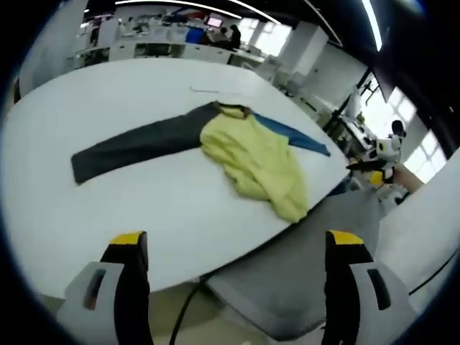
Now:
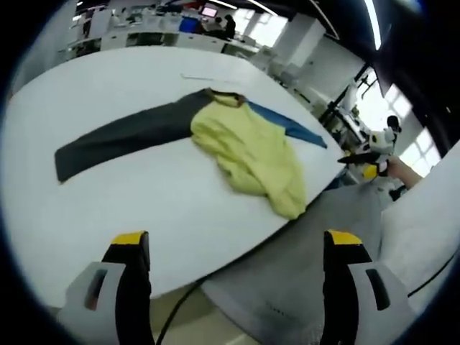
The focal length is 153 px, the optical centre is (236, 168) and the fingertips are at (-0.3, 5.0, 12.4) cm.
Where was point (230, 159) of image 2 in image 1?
[236, 168]
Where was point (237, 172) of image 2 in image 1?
[243, 180]
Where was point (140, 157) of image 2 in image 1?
[152, 164]
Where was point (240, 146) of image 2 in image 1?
[246, 156]
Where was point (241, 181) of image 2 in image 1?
[246, 188]
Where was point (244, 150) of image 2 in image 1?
[249, 159]
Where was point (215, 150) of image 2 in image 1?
[222, 159]
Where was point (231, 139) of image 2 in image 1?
[238, 149]
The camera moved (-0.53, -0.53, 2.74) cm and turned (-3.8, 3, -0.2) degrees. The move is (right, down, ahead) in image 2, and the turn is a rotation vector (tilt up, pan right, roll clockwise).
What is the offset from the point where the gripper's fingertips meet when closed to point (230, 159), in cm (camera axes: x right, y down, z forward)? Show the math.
Match in image 1: (236, 168)
Lens distortion: small
With the camera's turn undone = (236, 168) rotated by (3.8, -3, 0.2) degrees = (228, 158)
Shift in x = 228 - 230 = -2 px, too small to triangulate
Depth: about 30.2 cm
Right of the camera = (x - centre x) * depth / focal length = (230 - 236) * 30.2 / 153 = -1.2 cm
Down from the camera = (y - centre y) * depth / focal length = (159 - 168) * 30.2 / 153 = -1.8 cm
From the fingertips = (right, down, depth) - fingertips = (-1.2, -1.8, 30.2) - (-0.3, 5.0, 12.4) = (-0.9, -6.8, 17.8) cm
Would the fingertips close on that exact spot? no
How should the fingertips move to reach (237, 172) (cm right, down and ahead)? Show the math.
Match in image 1: (243, 180)
Lens distortion: small
With the camera's turn undone = (243, 180) rotated by (3.8, -3, 0.2) degrees = (235, 170)
Shift in x = 235 - 237 = -2 px, too small to triangulate
Depth: about 28.1 cm
Right of the camera = (x - centre x) * depth / focal length = (237 - 236) * 28.1 / 153 = 0.2 cm
Down from the camera = (y - centre y) * depth / focal length = (172 - 168) * 28.1 / 153 = 0.7 cm
From the fingertips = (right, down, depth) - fingertips = (0.2, 0.7, 28.1) - (-0.3, 5.0, 12.4) = (0.5, -4.3, 15.7) cm
Would the fingertips close on that exact spot? no
